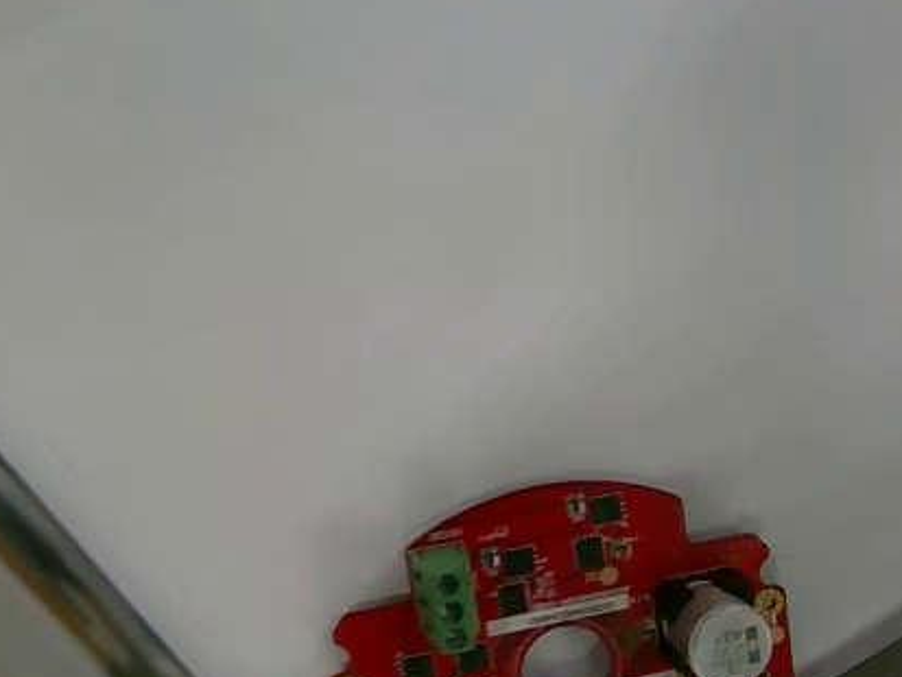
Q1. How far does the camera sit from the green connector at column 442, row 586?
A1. Roughly 156 mm

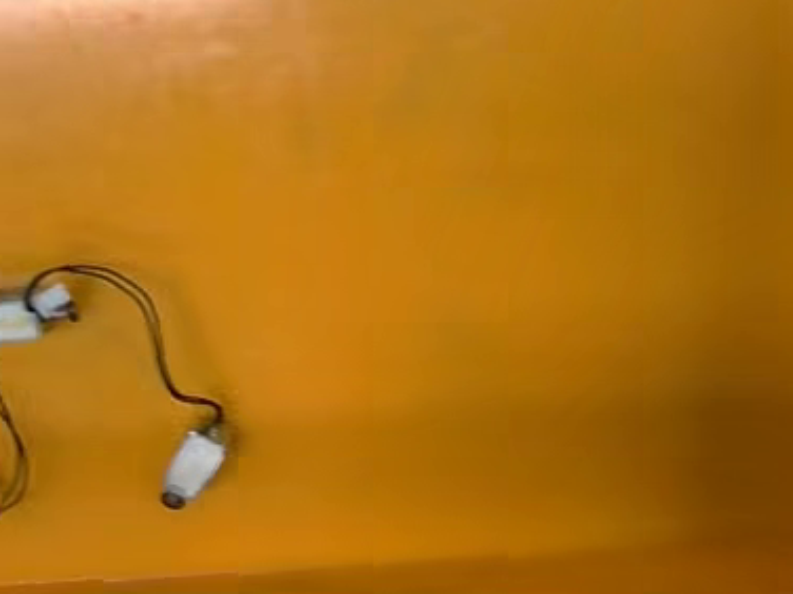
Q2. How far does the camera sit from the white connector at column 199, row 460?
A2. Roughly 233 mm

